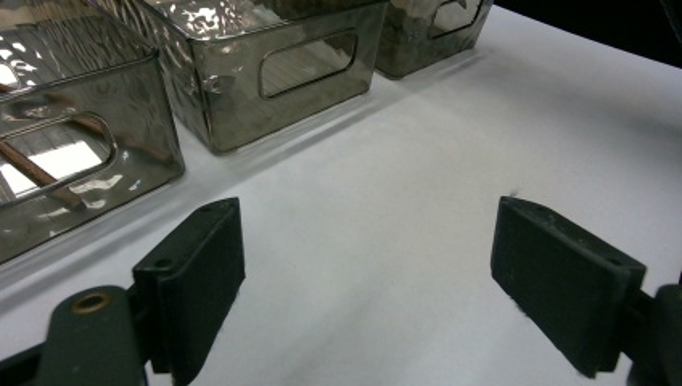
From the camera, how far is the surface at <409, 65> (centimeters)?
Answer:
In camera coordinates, the surface at <409, 65> has a depth of 32.0 centimeters.
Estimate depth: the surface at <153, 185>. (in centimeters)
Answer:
The surface at <153, 185> lies at roughly 19.7 centimeters from the camera.
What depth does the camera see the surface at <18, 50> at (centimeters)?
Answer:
The depth of the surface at <18, 50> is 28.3 centimeters.
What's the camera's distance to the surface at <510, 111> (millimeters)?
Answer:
The camera sees the surface at <510, 111> at a depth of 310 millimeters.
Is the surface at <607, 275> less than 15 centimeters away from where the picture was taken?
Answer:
yes
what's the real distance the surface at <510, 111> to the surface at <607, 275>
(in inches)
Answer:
The vector from the surface at <510, 111> to the surface at <607, 275> has a length of 11.1 inches.
